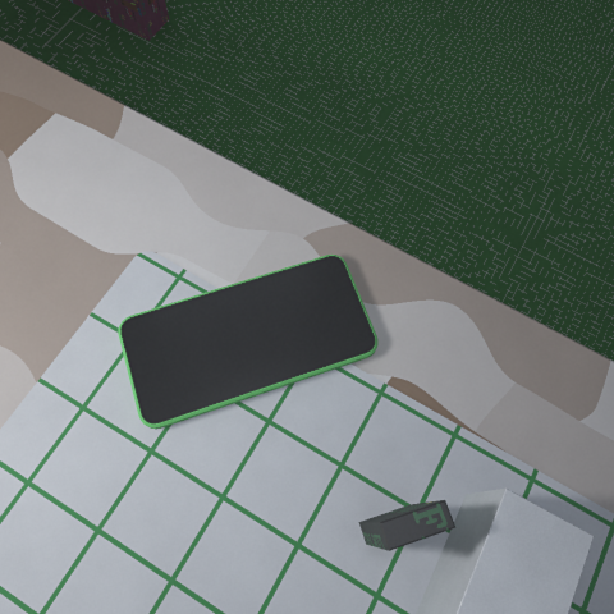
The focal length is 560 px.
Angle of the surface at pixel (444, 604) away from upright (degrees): 0
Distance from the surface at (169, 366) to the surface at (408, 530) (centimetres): 17.9
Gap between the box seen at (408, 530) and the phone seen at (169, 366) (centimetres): 9.2
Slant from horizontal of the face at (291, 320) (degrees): 0
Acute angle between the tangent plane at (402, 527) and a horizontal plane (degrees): 0
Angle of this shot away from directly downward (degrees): 21
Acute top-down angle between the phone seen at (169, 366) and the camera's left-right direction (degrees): 20
